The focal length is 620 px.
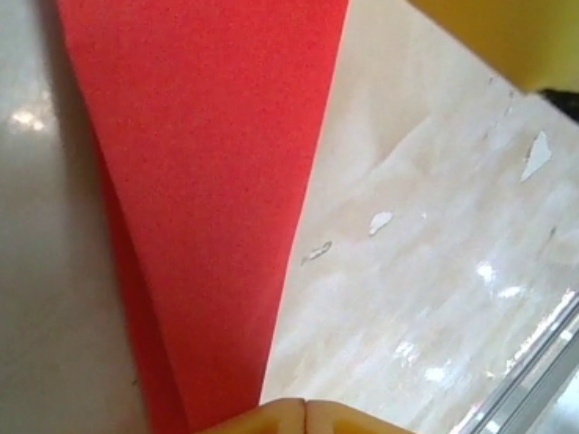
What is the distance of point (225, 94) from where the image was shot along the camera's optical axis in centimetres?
7.0

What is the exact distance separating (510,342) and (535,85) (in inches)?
6.90

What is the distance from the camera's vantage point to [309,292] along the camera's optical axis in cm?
10.5

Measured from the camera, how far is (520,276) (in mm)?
184

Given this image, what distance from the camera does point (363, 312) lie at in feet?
0.397

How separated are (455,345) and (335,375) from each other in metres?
0.058

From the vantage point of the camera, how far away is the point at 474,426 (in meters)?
0.218

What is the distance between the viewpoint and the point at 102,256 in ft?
0.231

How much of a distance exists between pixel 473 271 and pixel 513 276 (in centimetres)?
3.2

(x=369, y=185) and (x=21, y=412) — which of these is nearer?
(x=21, y=412)

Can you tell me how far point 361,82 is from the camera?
9.1 centimetres

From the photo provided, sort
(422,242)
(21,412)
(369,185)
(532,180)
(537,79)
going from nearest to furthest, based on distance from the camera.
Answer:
(537,79) < (21,412) < (369,185) < (422,242) < (532,180)

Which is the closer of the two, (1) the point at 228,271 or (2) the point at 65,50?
(2) the point at 65,50

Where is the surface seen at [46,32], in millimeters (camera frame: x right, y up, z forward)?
(-22, 17, 55)

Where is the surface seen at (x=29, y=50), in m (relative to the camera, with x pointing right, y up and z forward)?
(-0.023, 0.015, 0.055)

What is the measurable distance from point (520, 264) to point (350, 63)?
0.115 metres

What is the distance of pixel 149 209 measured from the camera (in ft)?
0.228

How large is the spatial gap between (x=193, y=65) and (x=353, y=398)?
0.092 m

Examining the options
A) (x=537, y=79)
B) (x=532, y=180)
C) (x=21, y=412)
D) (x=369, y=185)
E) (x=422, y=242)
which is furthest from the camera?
(x=532, y=180)

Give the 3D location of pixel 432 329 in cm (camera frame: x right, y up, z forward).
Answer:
(3.5, -2.8, 15.1)

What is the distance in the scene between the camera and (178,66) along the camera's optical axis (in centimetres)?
6.4

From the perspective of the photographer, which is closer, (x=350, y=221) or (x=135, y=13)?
(x=135, y=13)
